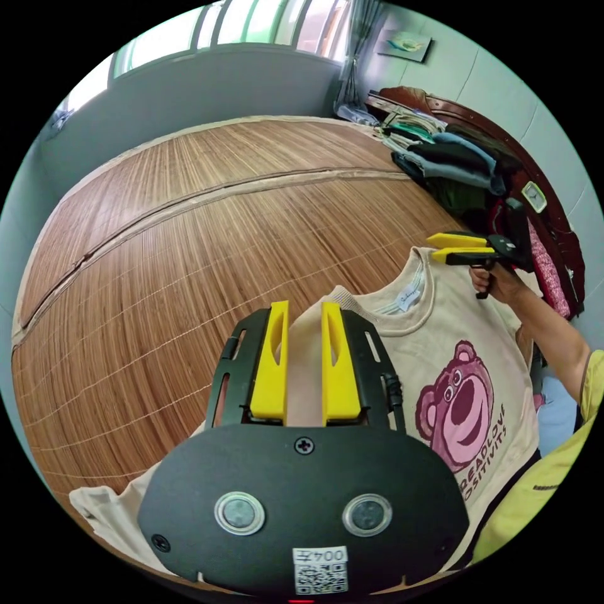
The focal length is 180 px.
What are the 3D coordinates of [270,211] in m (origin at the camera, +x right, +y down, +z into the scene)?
(-0.057, -0.166, 0.280)

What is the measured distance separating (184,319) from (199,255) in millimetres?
95

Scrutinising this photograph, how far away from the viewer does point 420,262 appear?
0.930ft

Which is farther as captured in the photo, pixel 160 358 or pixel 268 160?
pixel 268 160

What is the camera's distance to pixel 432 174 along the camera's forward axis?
0.403 meters

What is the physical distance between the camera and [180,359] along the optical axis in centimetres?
16.5

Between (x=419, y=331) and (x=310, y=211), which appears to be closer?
(x=419, y=331)

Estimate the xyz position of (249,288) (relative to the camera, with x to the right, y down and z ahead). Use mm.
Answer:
(-68, -23, 215)

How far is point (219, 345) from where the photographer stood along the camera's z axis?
18.1 cm

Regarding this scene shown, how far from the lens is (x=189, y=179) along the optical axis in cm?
29.6

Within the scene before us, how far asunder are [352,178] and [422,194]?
1.006 feet

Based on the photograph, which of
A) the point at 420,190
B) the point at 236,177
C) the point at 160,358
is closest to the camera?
the point at 160,358

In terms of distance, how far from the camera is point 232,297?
206 mm

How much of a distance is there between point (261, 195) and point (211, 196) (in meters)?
0.099

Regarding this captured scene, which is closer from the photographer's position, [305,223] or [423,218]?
[305,223]

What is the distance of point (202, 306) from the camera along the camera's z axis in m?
0.195

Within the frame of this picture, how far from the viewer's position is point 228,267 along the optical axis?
0.726 feet

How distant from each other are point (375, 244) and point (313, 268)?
140mm

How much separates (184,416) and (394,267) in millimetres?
364

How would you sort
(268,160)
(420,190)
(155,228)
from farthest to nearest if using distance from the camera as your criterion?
(420,190) → (268,160) → (155,228)

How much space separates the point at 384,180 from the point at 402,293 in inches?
16.97

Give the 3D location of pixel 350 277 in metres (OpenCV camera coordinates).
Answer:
(0.068, -0.042, 0.250)

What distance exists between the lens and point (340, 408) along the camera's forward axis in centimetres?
6.3
